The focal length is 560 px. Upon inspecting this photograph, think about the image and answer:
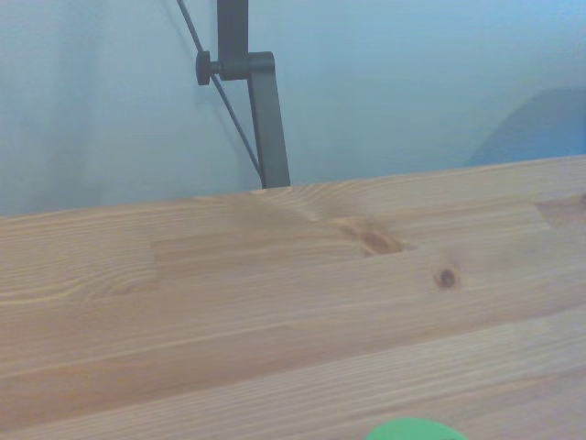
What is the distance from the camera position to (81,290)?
0.39 metres

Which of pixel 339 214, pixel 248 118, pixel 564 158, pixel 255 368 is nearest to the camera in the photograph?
pixel 255 368

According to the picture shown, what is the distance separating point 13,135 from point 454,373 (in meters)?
0.63

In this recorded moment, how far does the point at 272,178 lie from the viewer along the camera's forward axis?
560 mm

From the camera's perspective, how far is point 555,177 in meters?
0.55

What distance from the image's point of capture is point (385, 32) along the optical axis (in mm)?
786

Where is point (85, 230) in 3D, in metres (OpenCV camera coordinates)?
(-0.153, 0.006, 0.422)

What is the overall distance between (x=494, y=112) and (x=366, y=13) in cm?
35.0

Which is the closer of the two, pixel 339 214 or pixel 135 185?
pixel 339 214

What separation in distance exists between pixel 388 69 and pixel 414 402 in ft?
1.92

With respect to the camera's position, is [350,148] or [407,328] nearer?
[407,328]

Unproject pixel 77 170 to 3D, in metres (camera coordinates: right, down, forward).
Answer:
(-0.309, -0.075, 0.819)

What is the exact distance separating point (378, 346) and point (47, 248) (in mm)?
246

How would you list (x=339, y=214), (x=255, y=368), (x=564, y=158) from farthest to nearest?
(x=564, y=158) > (x=339, y=214) > (x=255, y=368)

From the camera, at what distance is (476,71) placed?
893 millimetres

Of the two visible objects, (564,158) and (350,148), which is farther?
(350,148)

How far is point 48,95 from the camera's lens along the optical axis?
71.6 cm

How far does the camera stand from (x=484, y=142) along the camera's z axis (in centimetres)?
103.6

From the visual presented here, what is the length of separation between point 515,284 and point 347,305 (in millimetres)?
144

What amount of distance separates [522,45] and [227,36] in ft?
1.79

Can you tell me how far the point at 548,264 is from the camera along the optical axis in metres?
0.48

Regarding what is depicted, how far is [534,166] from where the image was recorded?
0.56m

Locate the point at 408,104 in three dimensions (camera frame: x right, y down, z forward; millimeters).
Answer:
(188, -190, 906)
